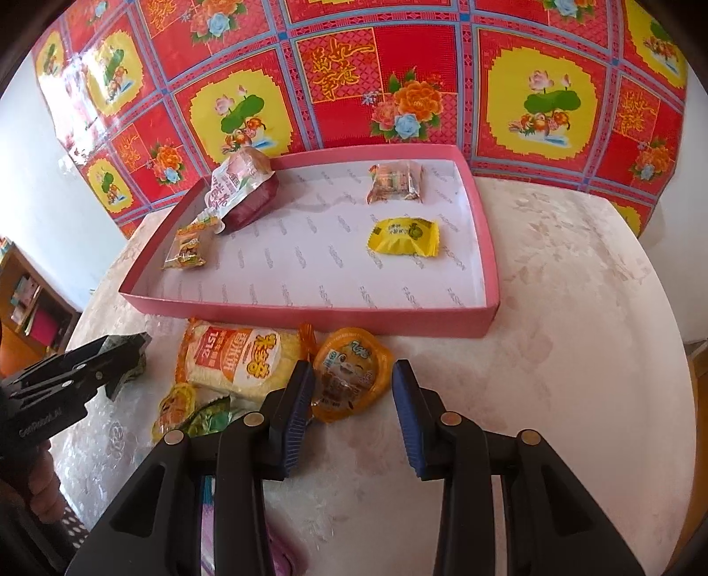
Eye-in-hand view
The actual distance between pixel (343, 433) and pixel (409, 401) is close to 5 cm.
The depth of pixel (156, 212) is 31 cm.
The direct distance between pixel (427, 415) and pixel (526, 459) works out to 3 cm.
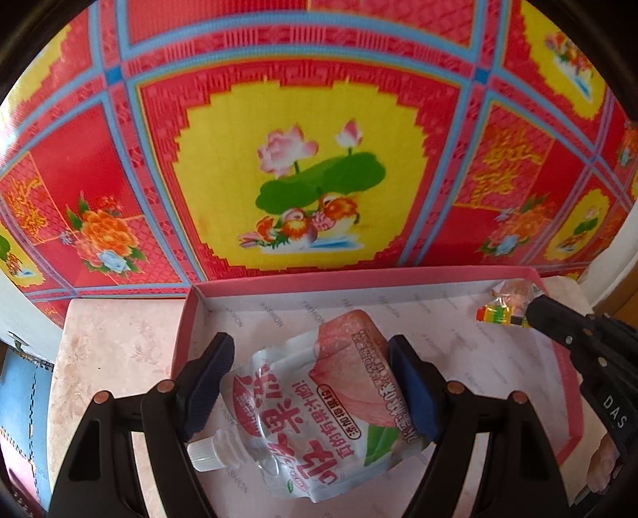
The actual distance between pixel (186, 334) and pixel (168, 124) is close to 11 cm.
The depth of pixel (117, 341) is 14 cm.
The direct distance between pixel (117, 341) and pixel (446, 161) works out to 24 cm.
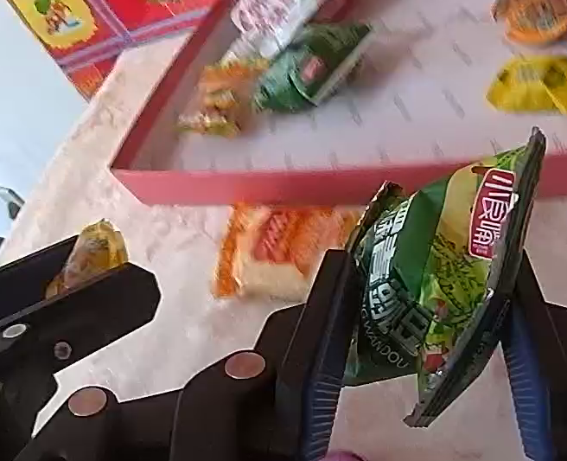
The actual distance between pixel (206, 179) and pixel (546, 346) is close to 20 cm.
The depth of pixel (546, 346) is 8 cm.
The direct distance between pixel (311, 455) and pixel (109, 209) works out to 29 cm.
